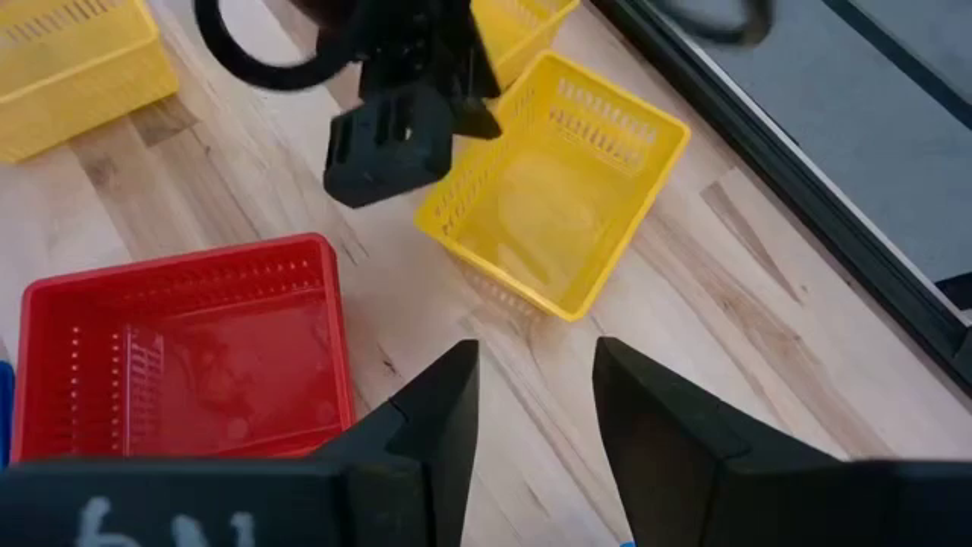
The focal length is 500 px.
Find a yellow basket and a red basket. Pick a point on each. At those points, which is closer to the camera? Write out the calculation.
Yellow basket: at (535, 210), depth ≈ 35.6 cm
Red basket: at (184, 351), depth ≈ 30.5 cm
Comparison: 30.5 < 35.6
Answer: red basket
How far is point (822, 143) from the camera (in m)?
1.38
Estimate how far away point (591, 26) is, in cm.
41.0
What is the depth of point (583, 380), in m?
0.32
